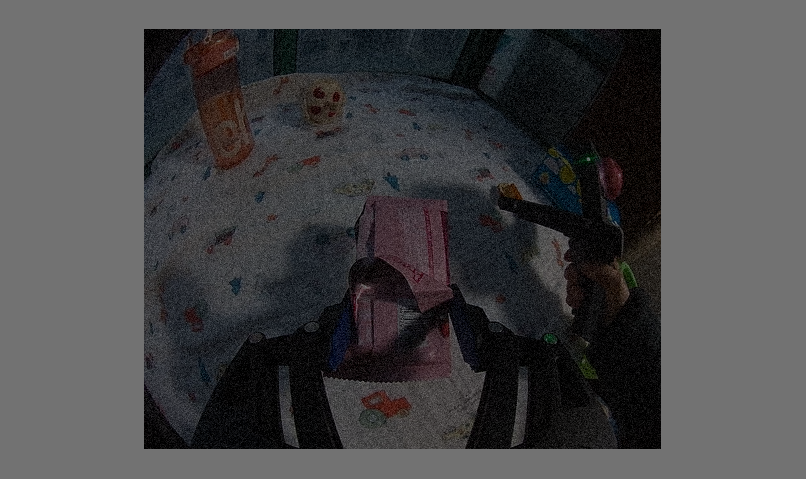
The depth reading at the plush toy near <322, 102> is 23 cm.
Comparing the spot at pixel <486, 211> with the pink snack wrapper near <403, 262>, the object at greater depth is the spot at pixel <486, 211>.
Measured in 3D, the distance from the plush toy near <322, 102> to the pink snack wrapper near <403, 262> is 28 cm.
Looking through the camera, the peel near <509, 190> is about 27 cm away.
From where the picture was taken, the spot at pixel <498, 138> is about 40 cm away.
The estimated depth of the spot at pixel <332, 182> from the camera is 22 cm.
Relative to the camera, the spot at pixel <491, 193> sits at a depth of 28 cm.
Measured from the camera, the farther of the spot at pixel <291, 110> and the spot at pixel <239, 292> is the spot at pixel <291, 110>.
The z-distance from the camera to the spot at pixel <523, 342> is 7 cm.
